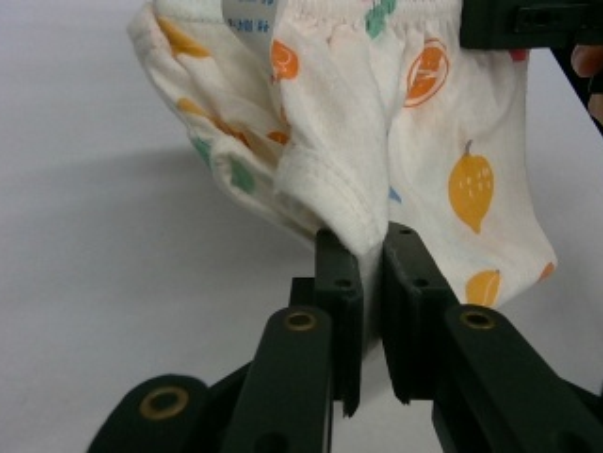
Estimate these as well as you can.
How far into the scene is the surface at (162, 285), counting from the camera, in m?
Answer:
approx. 0.174 m
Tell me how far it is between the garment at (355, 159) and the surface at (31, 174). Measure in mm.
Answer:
approx. 140 mm
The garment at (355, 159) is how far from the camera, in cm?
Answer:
approx. 9.3 cm
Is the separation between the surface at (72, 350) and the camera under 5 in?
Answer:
no
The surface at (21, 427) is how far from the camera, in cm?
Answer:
approx. 13.8 cm
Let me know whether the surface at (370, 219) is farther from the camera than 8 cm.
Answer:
yes
